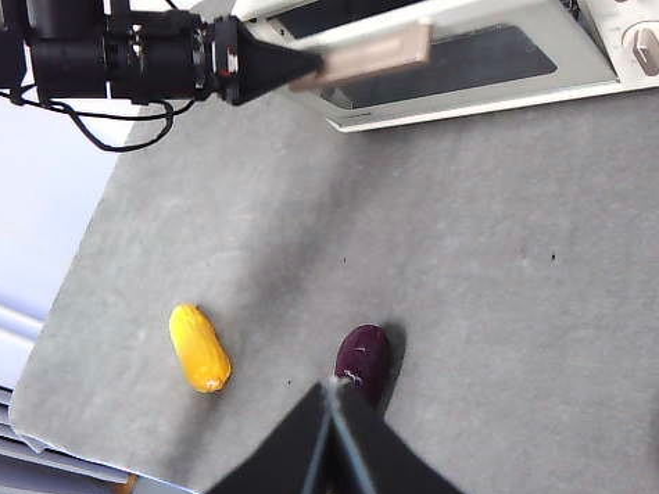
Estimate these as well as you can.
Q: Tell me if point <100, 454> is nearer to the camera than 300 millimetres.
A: No.
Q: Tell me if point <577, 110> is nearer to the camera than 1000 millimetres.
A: Yes.
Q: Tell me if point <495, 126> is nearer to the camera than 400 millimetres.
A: No.
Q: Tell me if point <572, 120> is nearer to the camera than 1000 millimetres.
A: Yes.
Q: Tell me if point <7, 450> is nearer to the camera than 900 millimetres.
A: No.
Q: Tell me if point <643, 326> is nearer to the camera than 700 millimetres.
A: Yes.
